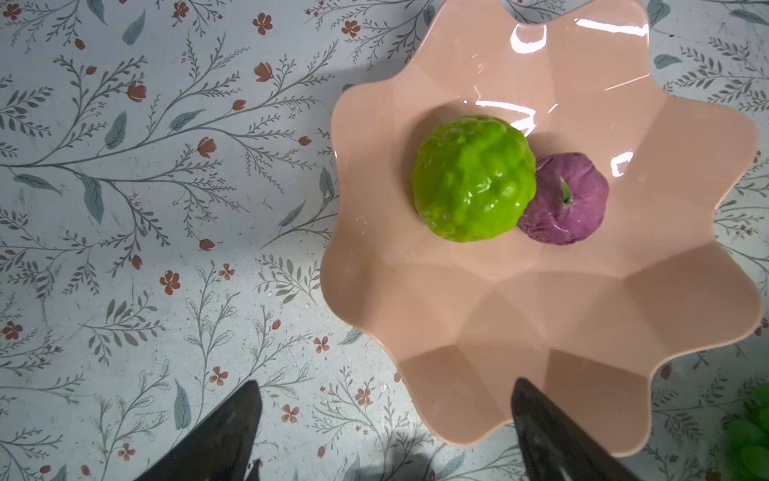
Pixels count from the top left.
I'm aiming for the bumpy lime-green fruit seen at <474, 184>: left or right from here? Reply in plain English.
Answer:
The bumpy lime-green fruit seen at <474, 184> is positioned to the gripper's right.
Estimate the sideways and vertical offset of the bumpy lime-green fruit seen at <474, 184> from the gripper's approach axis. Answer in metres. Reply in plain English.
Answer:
The sideways and vertical offset from the gripper's axis to the bumpy lime-green fruit seen at <474, 184> is 0.050 metres to the right and 0.047 metres up.
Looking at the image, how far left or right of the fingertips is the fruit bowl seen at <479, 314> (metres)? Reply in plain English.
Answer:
To line the gripper up with the fruit bowl seen at <479, 314>, it needs to move 0.071 metres to the right.
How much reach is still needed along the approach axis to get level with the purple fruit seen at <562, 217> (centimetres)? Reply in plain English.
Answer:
Looking down the gripper's axis, the fingertips are behind the purple fruit seen at <562, 217> by 9.1 centimetres.
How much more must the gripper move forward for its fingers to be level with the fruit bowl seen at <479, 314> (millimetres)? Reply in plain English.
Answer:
The fingertips would come level with the fruit bowl seen at <479, 314> after a forward move of 92 millimetres.
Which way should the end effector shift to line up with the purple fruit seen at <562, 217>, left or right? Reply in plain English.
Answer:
The side of the gripper that the purple fruit seen at <562, 217> is on is the right.
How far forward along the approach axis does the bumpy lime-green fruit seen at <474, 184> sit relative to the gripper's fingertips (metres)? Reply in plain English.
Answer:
Along where the gripper points, the separation between its tips and the bumpy lime-green fruit seen at <474, 184> is 0.081 metres.
